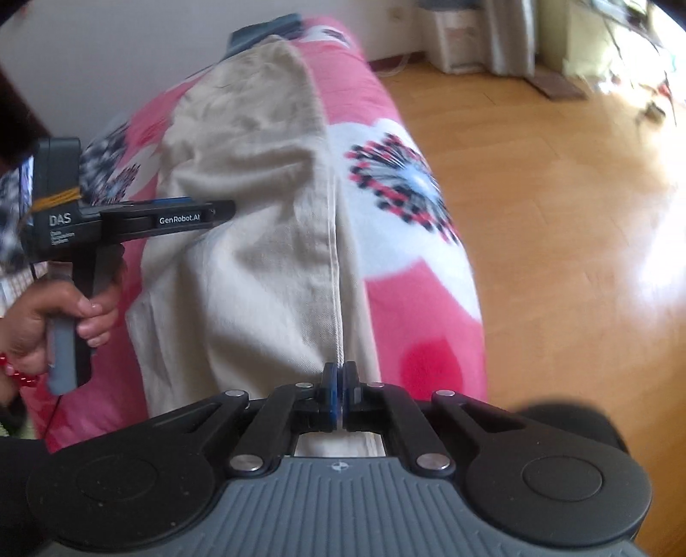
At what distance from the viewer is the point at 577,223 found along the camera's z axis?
27.92 inches

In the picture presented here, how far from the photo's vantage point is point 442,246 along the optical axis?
0.245m

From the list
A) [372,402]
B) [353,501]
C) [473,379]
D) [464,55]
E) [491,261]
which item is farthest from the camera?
[464,55]

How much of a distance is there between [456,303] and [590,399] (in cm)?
59.6

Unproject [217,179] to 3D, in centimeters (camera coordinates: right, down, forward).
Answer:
(-13.4, -12.1, 31.7)

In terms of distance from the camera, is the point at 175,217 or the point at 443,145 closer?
the point at 175,217

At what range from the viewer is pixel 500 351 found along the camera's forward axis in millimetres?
622

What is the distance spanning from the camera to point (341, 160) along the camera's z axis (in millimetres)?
285

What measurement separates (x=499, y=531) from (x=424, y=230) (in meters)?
0.231

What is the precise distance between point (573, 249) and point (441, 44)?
1175mm

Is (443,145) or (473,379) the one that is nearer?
(473,379)

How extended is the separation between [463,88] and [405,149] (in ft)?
4.089

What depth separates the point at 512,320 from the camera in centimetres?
64.5

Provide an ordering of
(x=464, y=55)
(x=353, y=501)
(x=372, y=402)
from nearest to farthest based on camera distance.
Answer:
1. (x=353, y=501)
2. (x=372, y=402)
3. (x=464, y=55)

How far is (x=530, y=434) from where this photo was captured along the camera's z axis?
0.198 ft

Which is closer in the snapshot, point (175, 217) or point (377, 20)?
point (175, 217)

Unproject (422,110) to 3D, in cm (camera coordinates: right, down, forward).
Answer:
(33.7, -73.5, 112.5)

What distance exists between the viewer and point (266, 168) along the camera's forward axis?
0.300 metres

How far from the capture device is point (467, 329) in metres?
0.215

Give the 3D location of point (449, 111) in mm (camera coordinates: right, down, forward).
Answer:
(441, -723, 1085)

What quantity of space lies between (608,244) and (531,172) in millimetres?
336

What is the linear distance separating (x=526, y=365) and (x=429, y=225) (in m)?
0.520

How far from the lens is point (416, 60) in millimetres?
1396
